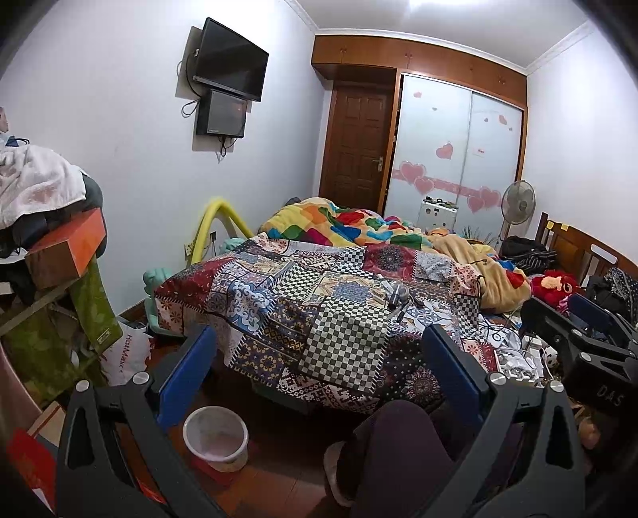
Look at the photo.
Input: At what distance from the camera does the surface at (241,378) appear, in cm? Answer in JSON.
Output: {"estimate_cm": 91.0}
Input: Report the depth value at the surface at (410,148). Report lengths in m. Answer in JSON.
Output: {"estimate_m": 2.284}
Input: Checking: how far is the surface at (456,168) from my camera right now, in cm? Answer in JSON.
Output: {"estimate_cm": 219.3}
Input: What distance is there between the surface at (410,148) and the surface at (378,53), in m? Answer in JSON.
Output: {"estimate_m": 1.192}
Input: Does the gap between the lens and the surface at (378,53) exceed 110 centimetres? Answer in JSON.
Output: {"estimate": true}
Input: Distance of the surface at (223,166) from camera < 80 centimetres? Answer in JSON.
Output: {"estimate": false}
